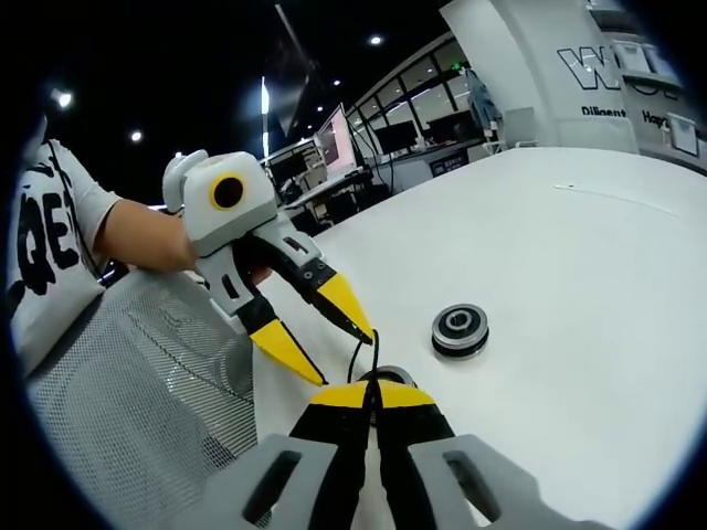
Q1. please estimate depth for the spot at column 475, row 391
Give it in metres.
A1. ~0.121 metres

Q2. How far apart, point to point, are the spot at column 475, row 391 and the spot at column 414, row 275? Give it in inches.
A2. ~6.6 inches

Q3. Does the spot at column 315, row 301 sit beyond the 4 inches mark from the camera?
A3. yes

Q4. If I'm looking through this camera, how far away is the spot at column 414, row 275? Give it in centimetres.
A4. ~27.2 centimetres

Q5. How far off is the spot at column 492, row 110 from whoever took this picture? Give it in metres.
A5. ~1.603 metres

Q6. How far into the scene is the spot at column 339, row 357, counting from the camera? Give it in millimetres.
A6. ~201 millimetres

